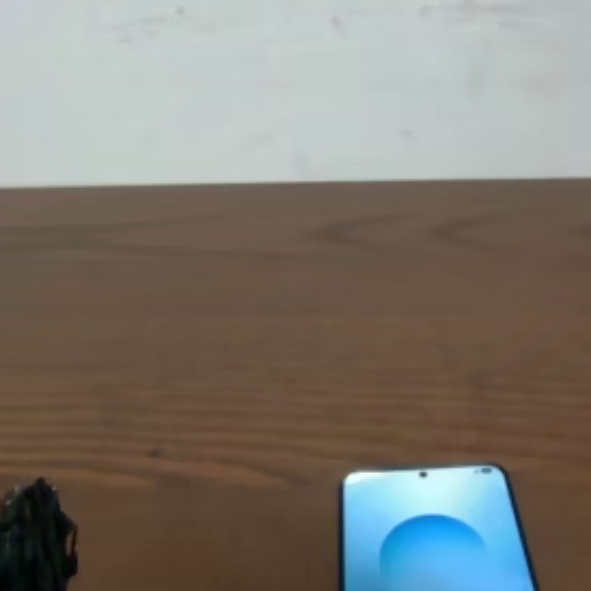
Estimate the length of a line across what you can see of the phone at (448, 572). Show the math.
Actual size ≈ 7.3 cm
Opposite edges: (341, 572), (531, 572)
Size in the image = 531 - 341 = 190 px
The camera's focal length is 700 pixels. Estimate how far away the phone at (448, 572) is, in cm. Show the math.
Depth = focal length * actual size / size in the image = 700 * 7.3 / 190 = 26.9 cm
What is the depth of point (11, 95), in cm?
57.6
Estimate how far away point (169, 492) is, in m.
0.320
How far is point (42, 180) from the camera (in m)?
0.614
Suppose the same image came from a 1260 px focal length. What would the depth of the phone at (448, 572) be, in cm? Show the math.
Depth = focal length * actual size / size in the image = 1260 * 7.3 / 190 = 48.4 cm
